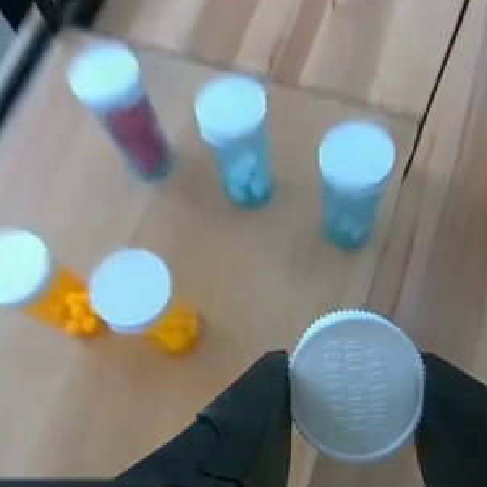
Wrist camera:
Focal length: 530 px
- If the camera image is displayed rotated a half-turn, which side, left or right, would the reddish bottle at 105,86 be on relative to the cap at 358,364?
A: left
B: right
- B
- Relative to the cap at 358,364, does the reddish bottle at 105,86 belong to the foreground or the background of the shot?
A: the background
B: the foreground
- A
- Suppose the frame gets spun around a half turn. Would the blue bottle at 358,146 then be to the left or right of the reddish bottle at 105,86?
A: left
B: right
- A
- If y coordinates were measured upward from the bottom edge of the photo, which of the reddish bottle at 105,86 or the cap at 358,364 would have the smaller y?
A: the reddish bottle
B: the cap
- B
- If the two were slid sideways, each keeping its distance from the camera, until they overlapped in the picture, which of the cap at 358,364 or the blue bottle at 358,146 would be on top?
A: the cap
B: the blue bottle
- A
